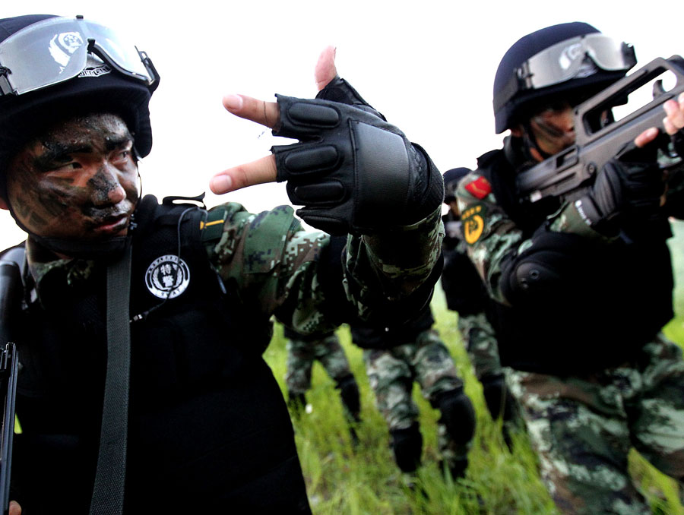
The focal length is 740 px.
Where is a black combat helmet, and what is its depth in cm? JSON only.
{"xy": [556, 70], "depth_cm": 144.2}
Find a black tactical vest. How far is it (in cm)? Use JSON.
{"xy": [583, 293], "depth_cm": 128.7}
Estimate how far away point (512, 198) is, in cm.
150.2
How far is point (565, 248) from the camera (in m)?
1.231
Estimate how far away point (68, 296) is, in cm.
100.2
